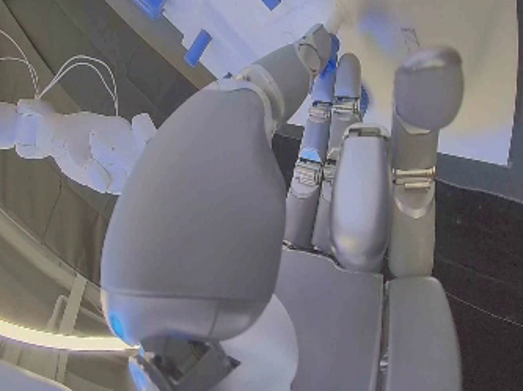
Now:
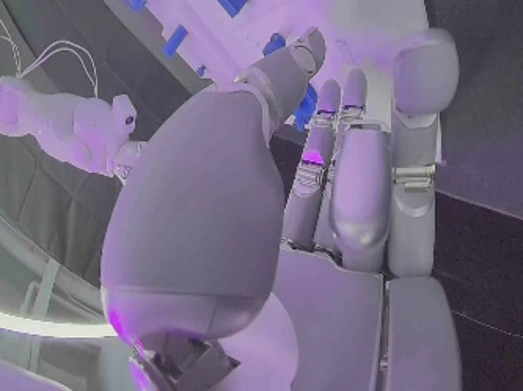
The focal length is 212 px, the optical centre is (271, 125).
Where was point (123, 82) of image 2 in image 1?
[146, 98]
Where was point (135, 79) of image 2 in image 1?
[157, 93]
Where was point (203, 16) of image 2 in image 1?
[230, 16]
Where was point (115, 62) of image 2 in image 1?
[136, 77]
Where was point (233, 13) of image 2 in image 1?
[273, 4]
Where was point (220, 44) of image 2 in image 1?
[250, 47]
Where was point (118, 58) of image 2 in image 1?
[139, 74]
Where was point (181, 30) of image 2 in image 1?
[204, 36]
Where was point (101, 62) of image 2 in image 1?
[122, 78]
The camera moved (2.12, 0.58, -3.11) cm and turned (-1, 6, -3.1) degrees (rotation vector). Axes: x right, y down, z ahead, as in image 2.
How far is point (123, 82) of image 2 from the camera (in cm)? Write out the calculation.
In image 1: (146, 98)
Lens distortion: too large to triangulate
Estimated depth ≈ 122.4 cm
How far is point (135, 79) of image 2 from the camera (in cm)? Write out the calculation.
In image 1: (157, 93)
Lens distortion: too large to triangulate
Estimated depth ≈ 126.4 cm
